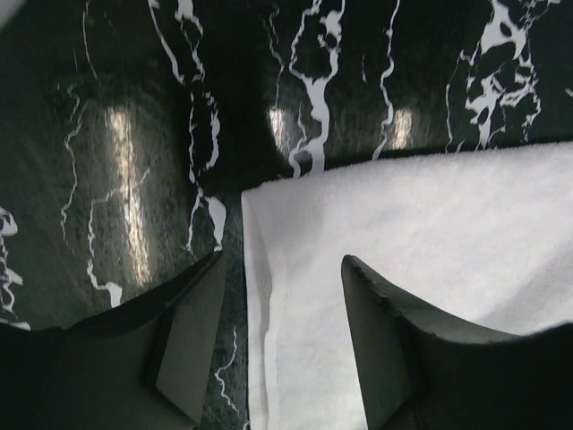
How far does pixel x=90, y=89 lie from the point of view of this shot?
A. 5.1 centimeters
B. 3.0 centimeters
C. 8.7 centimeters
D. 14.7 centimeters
D.

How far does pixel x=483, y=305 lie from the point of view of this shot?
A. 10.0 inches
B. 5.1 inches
A.

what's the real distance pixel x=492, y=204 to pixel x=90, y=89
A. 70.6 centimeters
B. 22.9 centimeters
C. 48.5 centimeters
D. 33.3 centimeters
B.

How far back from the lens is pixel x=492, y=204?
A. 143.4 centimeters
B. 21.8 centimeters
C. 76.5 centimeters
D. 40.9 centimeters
B.

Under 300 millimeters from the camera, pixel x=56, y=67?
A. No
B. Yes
B.

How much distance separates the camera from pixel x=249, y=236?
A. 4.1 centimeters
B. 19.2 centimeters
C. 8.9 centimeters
B.

